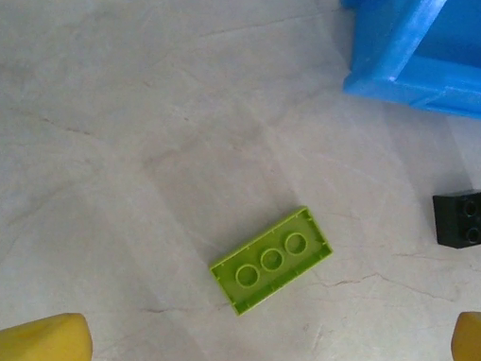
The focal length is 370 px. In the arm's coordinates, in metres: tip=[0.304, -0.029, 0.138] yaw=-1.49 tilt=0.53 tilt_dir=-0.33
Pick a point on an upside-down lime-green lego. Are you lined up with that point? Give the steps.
Upside-down lime-green lego: at (271, 259)
Where the gripper would land: (223, 264)
Offset right in the image ≈ 0.026 m
Offset up in the image ≈ 0.002 m
Image right, in the arm's axes = (cos(yaw), sin(yaw)) = (cos(-1.49), sin(-1.49)) = (0.081, -0.997)
Image up, in the arm's axes = (-sin(yaw), cos(yaw)) = (0.997, 0.081)
Move = offset right * image right + offset up * image up = 0.026 * (0.081, -0.997) + 0.002 * (0.997, 0.081) = (0.004, -0.026) m
New position = tip + move = (0.304, -0.029) + (0.004, -0.026) = (0.308, -0.055) m
Distance to move = sqrt(0.004^2 + (-0.026)^2) = 0.026 m
Lined up (within 0.02 m)? 0.026 >= 0.02, so no
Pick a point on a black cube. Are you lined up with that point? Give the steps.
Black cube: at (467, 218)
Where the gripper would land: (223, 264)
Offset right in the image ≈ 0.144 m
Offset up in the image ≈ 0.022 m
Image right, in the arm's axes = (cos(yaw), sin(yaw)) = (cos(-1.49), sin(-1.49)) = (0.081, -0.997)
Image up, in the arm's axes = (-sin(yaw), cos(yaw)) = (0.997, 0.081)
Move = offset right * image right + offset up * image up = 0.144 * (0.081, -0.997) + 0.022 * (0.997, 0.081) = (0.034, -0.142) m
New position = tip + move = (0.304, -0.029) + (0.034, -0.142) = (0.338, -0.171) m
Distance to move = sqrt(0.034^2 + (-0.142)^2) = 0.146 m
Lined up (within 0.02 m)? 0.146 >= 0.02, so no
